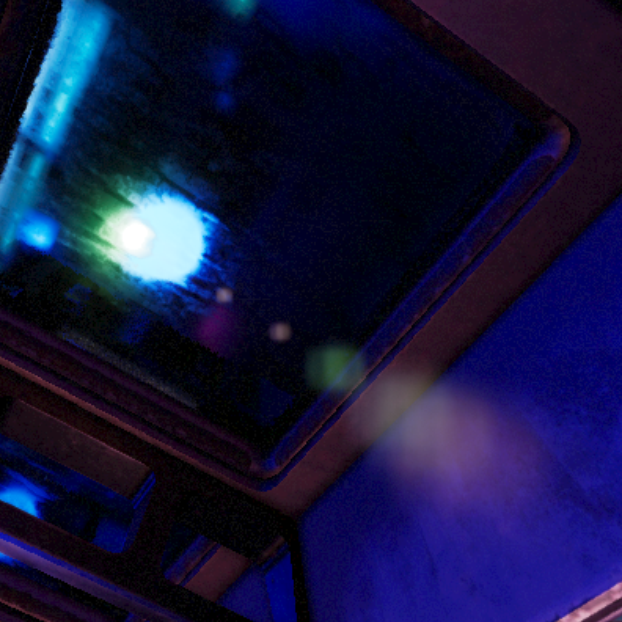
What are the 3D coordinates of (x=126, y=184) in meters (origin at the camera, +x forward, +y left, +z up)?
(1.24, 0.48, 0.33)

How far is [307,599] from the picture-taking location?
137 cm

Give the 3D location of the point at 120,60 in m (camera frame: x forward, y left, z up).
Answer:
(1.12, 0.45, 0.58)

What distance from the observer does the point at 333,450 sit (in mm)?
1410

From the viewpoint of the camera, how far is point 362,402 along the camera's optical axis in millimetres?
1339

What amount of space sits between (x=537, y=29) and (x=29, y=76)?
3.58 ft

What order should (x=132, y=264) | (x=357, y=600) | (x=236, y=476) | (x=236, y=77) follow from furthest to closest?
(x=236, y=476)
(x=132, y=264)
(x=357, y=600)
(x=236, y=77)

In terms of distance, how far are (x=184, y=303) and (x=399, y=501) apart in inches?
30.0

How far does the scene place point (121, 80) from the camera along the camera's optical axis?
1.14 metres

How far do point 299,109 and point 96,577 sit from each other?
1163 mm

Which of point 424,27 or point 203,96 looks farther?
point 203,96

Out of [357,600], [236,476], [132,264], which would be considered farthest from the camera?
[236,476]

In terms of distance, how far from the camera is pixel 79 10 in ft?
3.51

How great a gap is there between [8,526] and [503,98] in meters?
1.42

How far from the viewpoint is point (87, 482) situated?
1.70m

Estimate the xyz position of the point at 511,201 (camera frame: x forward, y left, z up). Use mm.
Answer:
(1198, -439, 246)

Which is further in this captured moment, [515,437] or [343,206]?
[343,206]

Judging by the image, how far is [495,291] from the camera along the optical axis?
47.5 inches

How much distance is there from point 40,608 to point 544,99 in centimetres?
236

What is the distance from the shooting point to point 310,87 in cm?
116

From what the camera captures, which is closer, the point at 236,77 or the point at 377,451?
the point at 236,77

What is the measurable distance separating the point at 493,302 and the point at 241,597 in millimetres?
1202

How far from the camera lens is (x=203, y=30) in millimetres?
1101
